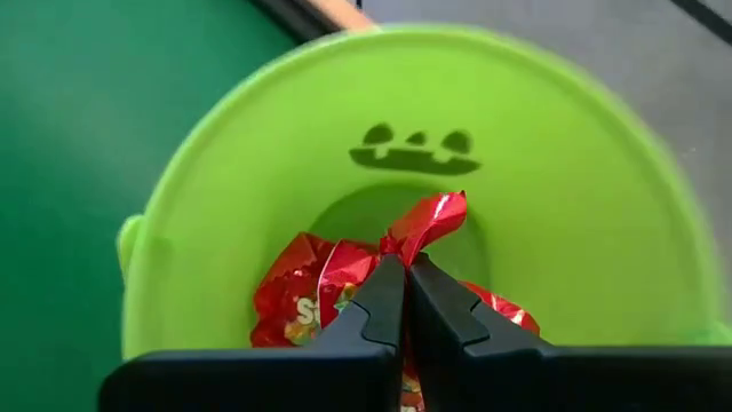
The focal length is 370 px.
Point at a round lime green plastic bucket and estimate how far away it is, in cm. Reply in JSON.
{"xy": [395, 115], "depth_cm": 13.6}
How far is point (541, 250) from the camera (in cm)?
15.3
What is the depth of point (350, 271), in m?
0.109
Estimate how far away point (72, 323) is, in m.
0.196
